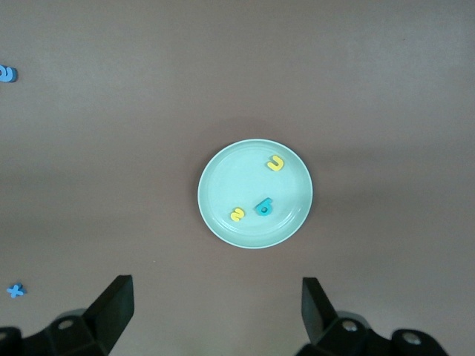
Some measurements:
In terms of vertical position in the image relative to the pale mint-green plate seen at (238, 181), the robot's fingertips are further down.
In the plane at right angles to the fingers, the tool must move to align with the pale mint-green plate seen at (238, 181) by 0.013m to the right and 0.016m up.
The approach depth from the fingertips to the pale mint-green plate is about 0.348m.
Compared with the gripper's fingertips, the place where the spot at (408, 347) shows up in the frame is lower.
